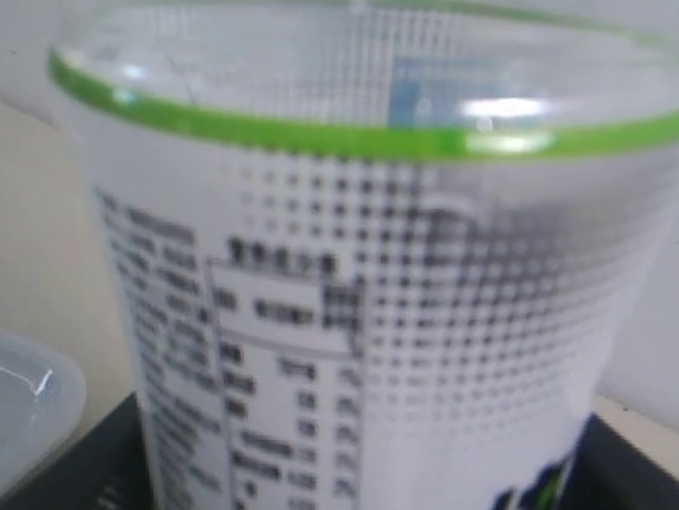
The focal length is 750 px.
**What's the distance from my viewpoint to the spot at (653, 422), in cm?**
approximately 27.1 cm

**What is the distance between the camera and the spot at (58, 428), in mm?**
approximately 227 mm

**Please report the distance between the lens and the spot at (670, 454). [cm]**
approximately 25.4 cm

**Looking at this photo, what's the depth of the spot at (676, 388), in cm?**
approximately 27.1 cm

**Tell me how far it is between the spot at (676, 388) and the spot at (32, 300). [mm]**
approximately 238 mm

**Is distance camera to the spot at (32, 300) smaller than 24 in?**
yes

